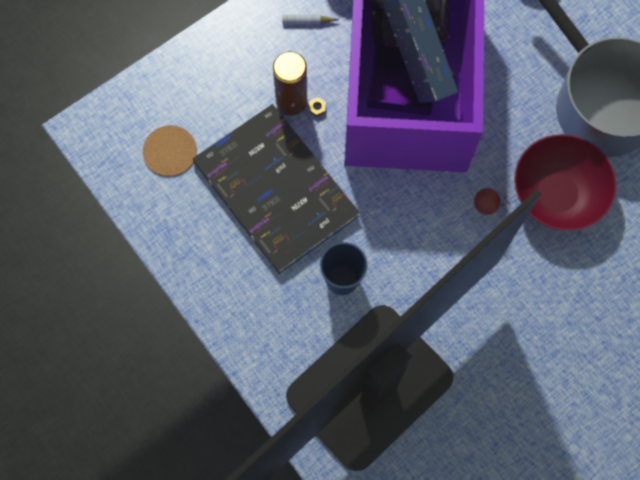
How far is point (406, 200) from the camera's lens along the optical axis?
1.697 meters

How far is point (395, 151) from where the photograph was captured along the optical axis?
164.0cm

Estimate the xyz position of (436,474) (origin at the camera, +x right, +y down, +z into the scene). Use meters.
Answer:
(0.174, 0.350, 1.574)

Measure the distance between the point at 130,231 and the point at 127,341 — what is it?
2.504 feet

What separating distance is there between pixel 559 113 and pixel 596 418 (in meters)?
0.494

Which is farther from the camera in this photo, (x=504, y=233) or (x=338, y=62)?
(x=338, y=62)

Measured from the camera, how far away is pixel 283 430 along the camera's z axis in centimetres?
119.3

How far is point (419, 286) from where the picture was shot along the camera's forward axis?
165.6cm

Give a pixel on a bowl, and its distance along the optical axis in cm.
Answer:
(566, 181), 170.3 cm

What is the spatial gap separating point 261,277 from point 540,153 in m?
0.489

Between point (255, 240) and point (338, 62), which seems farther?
point (338, 62)

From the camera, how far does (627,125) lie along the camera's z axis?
173.1cm

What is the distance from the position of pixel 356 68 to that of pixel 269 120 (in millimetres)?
202

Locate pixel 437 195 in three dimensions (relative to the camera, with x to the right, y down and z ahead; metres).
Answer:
(0.190, -0.072, 1.700)

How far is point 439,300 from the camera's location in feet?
4.416

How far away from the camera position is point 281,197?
1675 mm

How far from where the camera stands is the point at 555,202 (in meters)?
1.692

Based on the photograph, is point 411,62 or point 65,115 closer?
point 411,62

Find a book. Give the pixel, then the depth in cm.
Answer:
(276, 188), 167.9 cm
